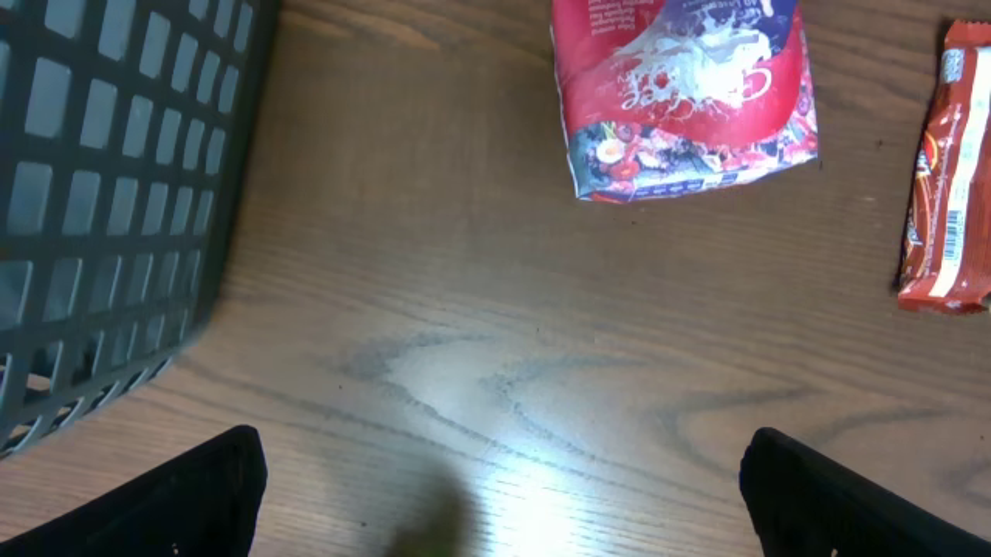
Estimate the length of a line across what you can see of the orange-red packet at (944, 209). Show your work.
Physical size ≈ 16.7 cm
Edges: (944, 44), (944, 311)
Apparent size = 311 − 44 = 267 px
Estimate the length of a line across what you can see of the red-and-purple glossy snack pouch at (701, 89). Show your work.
Physical size ≈ 13.4 cm
Edges: (563, 104), (811, 78)
Apparent size = √((811 − 563)² + (104 − 78)²) = 249 px
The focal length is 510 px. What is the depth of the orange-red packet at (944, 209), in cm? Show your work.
Depth = focal length × physical size ÷ apparent size = 510 × 16.7 ÷ 267 = 31.9 cm
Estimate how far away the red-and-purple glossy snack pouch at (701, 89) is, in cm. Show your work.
Depth = focal length × physical size ÷ apparent size = 510 × 13.4 ÷ 249 = 27.4 cm
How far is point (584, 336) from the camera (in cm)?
33.6
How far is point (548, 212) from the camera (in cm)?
33.3
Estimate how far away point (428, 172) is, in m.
0.34
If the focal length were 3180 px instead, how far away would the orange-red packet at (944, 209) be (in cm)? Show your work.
Depth = focal length × physical size ÷ apparent size = 3180 × 16.7 ÷ 267 = 198.9 cm
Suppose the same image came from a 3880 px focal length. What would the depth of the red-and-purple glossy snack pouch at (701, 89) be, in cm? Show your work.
Depth = focal length × physical size ÷ apparent size = 3880 × 13.4 ÷ 249 = 208.8 cm
